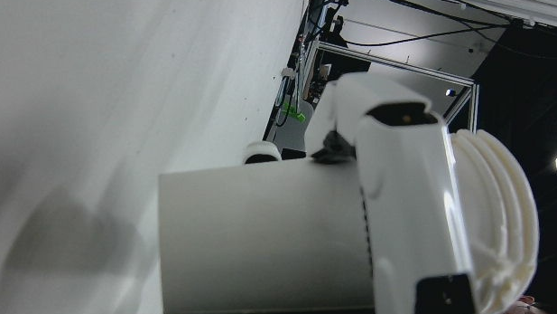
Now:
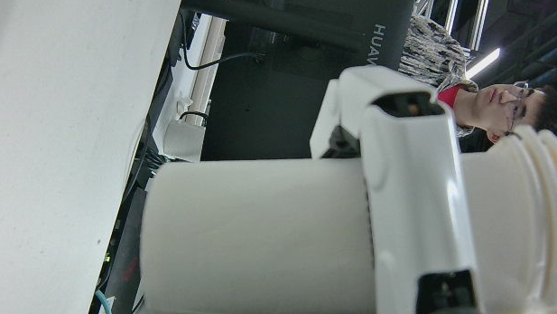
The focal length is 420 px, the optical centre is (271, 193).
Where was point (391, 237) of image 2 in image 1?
moved
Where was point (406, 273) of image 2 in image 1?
moved
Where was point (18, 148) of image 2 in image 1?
out of view
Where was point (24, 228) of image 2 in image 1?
out of view
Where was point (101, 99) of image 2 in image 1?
out of view
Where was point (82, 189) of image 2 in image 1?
out of view
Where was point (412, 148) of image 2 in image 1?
moved
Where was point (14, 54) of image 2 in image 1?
out of view
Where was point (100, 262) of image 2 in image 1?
out of view
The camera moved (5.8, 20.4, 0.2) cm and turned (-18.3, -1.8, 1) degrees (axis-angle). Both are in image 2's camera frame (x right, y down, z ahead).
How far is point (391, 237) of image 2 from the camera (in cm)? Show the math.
In image 1: it moved, so can't triangulate
Estimated depth ~ 8.5 cm
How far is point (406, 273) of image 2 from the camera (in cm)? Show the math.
In image 1: it moved, so can't triangulate
Estimated depth ~ 8.2 cm
